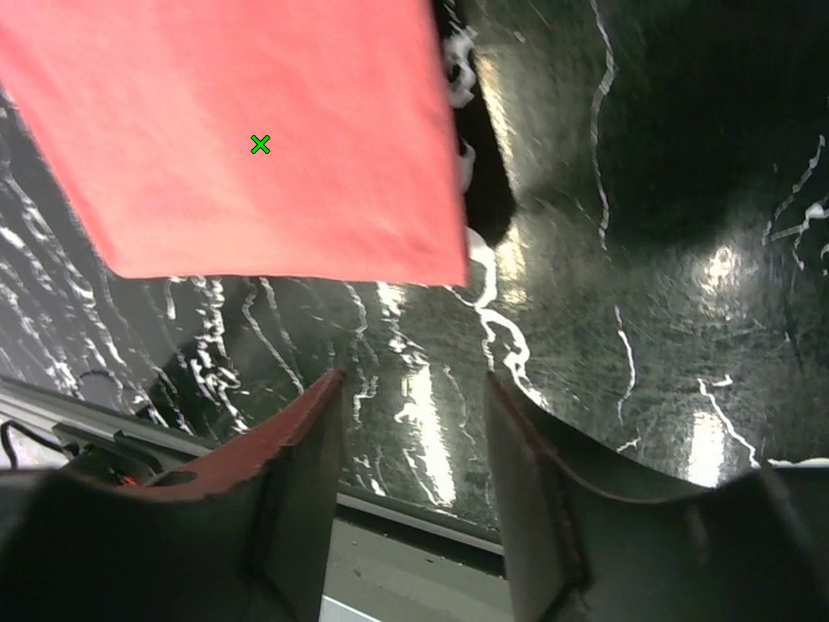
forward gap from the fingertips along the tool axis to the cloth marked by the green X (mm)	91
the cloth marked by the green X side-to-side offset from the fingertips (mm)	58 to the left
